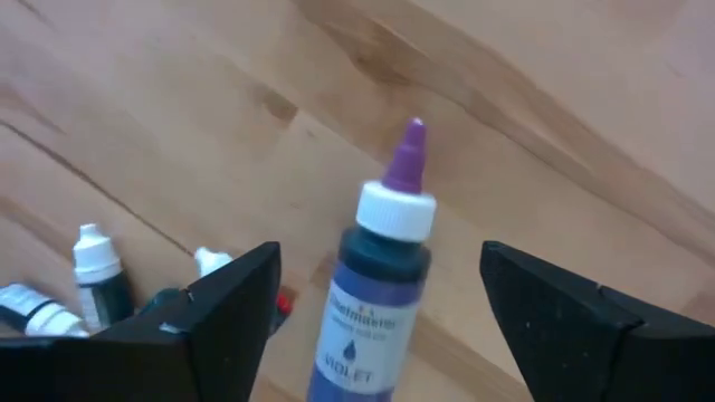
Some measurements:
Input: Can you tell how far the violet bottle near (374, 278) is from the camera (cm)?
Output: 12.9
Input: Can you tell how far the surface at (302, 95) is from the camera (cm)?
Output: 14.6
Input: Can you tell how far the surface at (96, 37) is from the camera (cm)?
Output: 15.3
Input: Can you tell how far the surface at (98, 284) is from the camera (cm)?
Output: 16.4
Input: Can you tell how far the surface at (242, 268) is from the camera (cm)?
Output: 8.6
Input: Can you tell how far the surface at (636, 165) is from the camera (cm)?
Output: 13.5
